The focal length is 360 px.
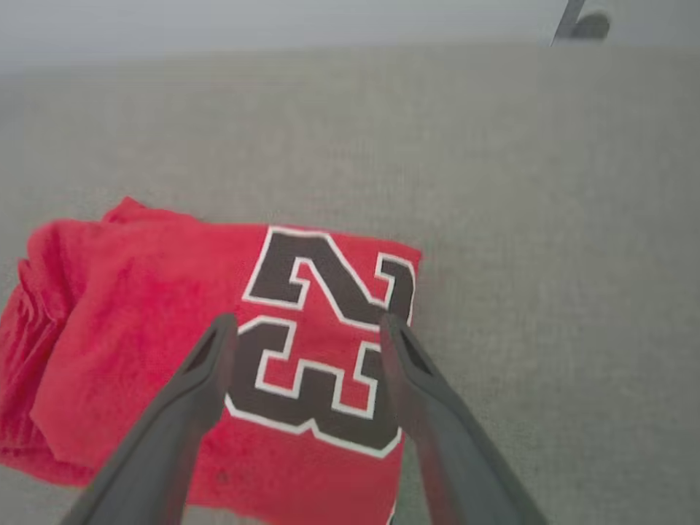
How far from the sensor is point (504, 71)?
289mm

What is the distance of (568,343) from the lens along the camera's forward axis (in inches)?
7.37

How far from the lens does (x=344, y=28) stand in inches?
18.42

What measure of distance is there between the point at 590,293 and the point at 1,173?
1.442ft

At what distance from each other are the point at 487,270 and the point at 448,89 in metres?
0.150

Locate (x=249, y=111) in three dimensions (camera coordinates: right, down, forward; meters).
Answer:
(-0.079, -0.117, 0.282)

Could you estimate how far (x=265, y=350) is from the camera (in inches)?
6.05

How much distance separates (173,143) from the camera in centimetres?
27.1

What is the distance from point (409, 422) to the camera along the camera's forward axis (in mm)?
85

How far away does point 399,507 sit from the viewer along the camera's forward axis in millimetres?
155

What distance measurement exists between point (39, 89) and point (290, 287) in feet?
1.320

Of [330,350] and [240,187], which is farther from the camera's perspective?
[240,187]

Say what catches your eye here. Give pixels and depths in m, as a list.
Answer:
- garment (129, 321): 0.159 m

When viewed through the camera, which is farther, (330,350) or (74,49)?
(74,49)

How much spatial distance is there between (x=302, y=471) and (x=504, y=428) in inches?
3.75

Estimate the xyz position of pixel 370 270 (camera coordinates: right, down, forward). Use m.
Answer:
(0.009, 0.004, 0.176)

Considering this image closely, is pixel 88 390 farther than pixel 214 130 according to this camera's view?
No

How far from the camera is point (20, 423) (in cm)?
15.2
